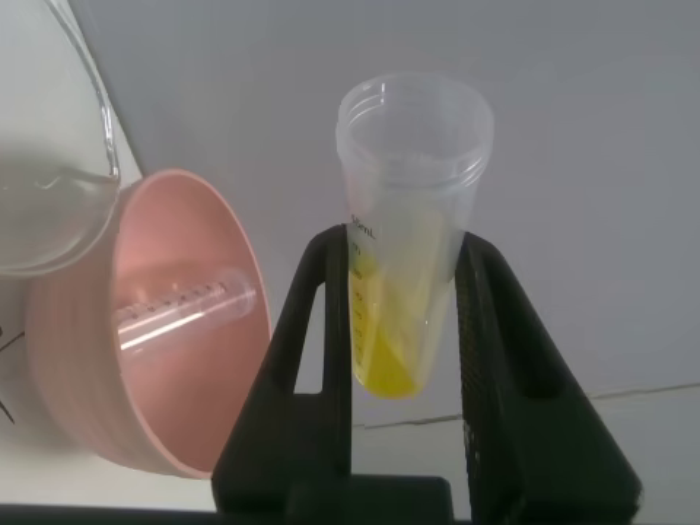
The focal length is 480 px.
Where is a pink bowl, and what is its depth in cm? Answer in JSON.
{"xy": [162, 231], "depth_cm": 25.7}
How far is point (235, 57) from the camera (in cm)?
28.6
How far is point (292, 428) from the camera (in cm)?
7.5
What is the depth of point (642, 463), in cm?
41.9
